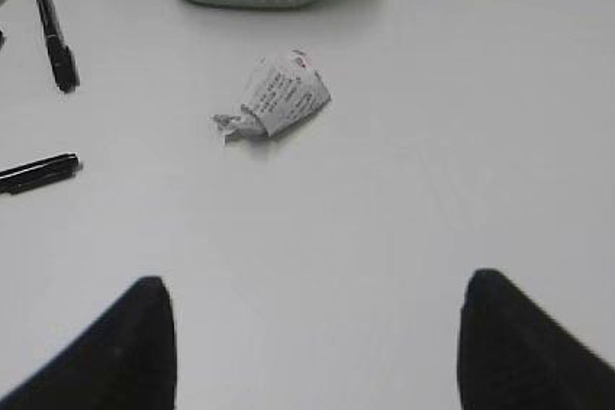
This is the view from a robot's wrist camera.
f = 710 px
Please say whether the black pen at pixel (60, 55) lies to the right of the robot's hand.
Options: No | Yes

No

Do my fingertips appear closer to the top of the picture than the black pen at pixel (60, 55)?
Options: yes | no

no

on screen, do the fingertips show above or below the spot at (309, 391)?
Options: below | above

above

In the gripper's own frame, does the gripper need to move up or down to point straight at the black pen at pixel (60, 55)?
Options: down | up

down

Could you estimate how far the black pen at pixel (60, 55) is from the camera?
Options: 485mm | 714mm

485mm

